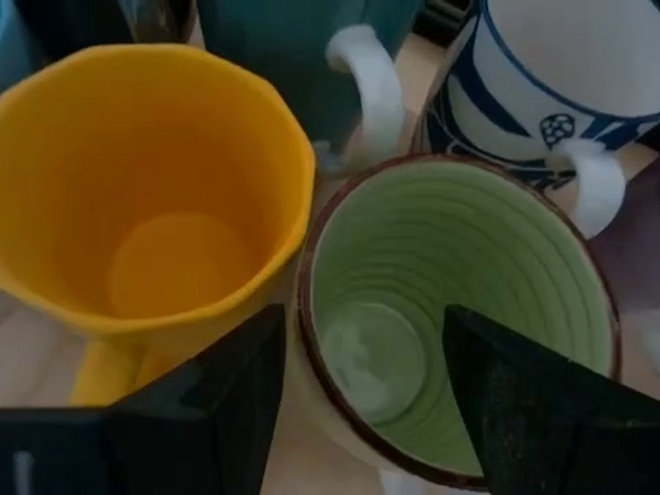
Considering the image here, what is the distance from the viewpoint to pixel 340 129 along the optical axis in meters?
0.201

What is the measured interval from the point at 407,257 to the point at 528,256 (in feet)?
0.140

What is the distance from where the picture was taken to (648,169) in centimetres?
20.0

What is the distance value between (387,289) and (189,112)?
102mm

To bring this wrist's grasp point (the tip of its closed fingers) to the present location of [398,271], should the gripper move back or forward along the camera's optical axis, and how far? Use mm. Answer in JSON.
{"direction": "forward", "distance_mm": 65}

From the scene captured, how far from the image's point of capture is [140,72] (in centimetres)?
13.9

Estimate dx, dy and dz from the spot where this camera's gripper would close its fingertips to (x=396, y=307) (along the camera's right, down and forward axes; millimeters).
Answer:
(18, 5, 81)

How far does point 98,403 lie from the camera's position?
11.3 cm

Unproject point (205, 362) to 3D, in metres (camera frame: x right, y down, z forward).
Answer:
(-0.021, 0.019, 0.074)

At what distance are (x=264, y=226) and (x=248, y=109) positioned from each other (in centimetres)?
4.9

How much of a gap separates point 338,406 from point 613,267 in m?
0.173

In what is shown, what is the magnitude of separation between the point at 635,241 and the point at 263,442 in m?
0.188

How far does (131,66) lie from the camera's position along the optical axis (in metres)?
0.136

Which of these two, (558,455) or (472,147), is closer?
(558,455)

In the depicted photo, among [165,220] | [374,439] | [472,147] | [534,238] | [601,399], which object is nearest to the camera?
[601,399]

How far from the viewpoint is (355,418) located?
100 mm

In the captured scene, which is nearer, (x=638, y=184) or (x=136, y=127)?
(x=136, y=127)

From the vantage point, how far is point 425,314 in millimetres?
185

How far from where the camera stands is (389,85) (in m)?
0.148

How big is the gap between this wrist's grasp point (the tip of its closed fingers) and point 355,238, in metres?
0.045

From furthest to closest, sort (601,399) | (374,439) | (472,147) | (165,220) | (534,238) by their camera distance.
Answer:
(165,220) → (472,147) → (534,238) → (374,439) → (601,399)

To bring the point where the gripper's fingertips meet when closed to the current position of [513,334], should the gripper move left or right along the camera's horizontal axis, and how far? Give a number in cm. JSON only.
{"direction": "right", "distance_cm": 2.6}

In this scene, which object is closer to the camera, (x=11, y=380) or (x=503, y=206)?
(x=503, y=206)

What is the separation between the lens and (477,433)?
0.088m

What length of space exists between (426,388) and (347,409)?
90mm

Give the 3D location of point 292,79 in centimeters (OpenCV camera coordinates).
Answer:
(-1.4, -6.4, 17.0)

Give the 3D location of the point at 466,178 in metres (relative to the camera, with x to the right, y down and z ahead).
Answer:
(0.042, -0.021, 0.137)
